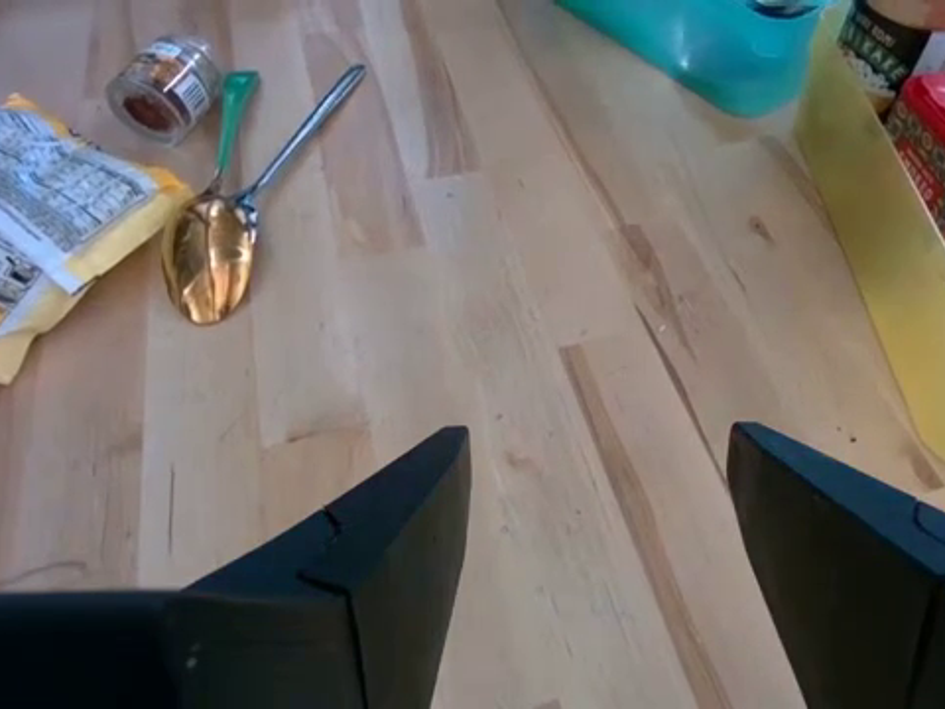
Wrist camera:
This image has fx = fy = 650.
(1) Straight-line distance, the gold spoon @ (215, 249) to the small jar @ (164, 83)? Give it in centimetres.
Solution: Around 11.3 cm, point to point.
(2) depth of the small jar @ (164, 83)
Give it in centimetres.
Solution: That's 34.3 cm.
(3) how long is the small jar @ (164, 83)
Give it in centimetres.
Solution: About 6.4 cm, I think.
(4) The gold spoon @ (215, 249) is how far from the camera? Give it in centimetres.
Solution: Depth: 30.5 cm.
